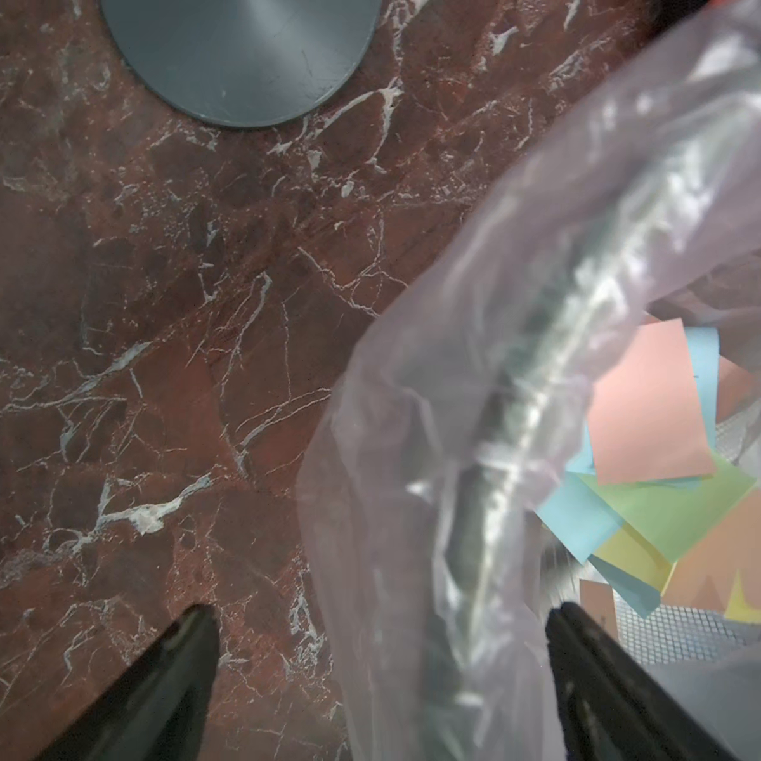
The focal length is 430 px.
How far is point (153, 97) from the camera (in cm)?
31.1
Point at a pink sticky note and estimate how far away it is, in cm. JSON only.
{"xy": [646, 418], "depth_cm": 22.2}
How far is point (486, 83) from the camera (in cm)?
32.3
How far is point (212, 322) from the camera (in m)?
0.319
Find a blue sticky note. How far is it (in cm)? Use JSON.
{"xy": [583, 521], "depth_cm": 24.4}
